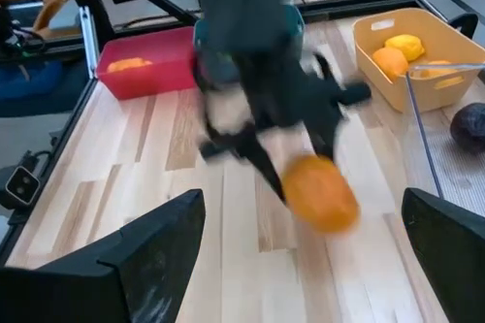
1. Quick one: the orange fruit at (321, 200) or the red basket at (164, 47), which is farther out from the camera?
A. the orange fruit B. the red basket
B
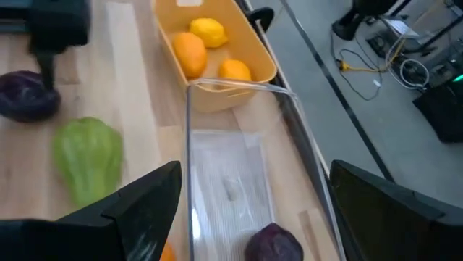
2. Quick one: the dark purple fruit at (273, 246) or the orange fruit at (189, 46), which is farther out from the camera?
A. the dark purple fruit B. the orange fruit
B
